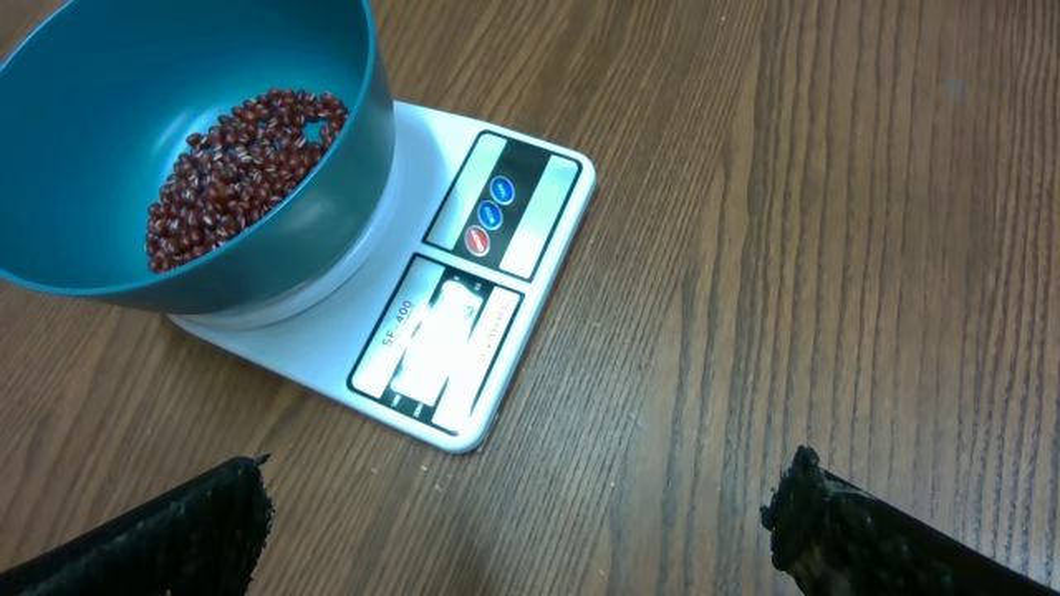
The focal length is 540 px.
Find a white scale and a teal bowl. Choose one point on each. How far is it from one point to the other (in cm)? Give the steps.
White scale: at (399, 333), depth ~ 23.6 cm
Teal bowl: at (126, 73), depth ~ 24.9 cm
Offset in the image plane ~ 17.9 cm
Depth offset = 24.9 - 23.6 = 1.3 cm
Distance = sqrt(offset in the image plane**2 + depth offset**2) = sqrt(17.9**2 + 1.3**2) = 17.9 cm
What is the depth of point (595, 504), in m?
0.216
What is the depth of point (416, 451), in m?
0.235
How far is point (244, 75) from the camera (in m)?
0.272
